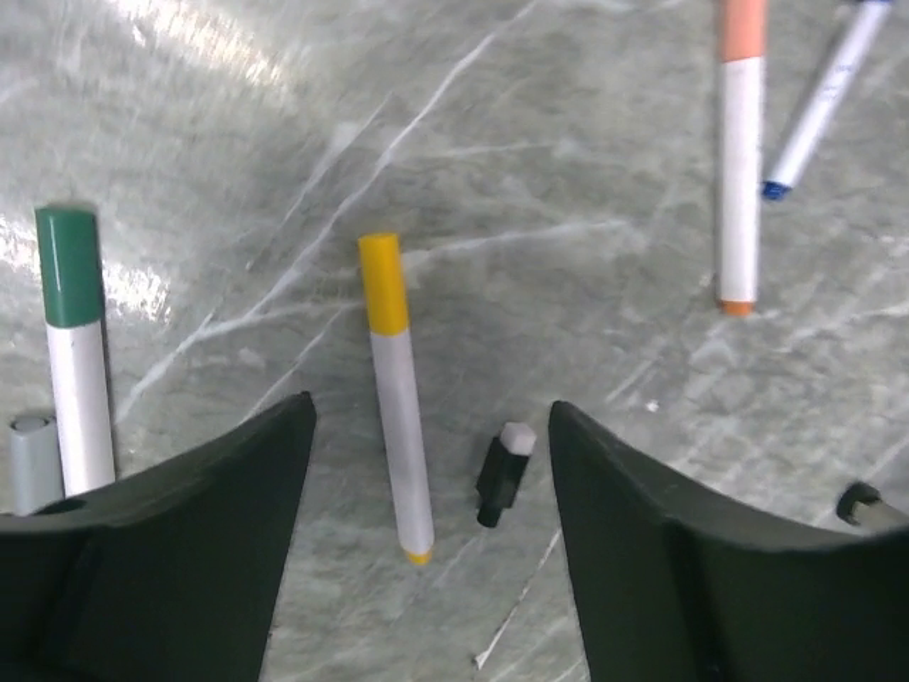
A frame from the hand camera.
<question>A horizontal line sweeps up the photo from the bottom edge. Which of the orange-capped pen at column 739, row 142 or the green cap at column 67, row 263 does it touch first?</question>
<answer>the green cap</answer>
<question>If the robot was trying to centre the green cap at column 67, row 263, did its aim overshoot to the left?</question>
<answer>no</answer>
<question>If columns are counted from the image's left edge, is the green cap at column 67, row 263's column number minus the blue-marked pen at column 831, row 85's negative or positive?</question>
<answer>negative</answer>
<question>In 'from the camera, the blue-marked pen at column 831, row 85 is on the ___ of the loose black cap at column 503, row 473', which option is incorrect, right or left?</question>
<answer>left</answer>
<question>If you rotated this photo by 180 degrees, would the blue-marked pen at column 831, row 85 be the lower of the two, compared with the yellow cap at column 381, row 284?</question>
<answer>yes</answer>
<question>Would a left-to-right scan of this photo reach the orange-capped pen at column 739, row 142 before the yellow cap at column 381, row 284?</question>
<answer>no</answer>
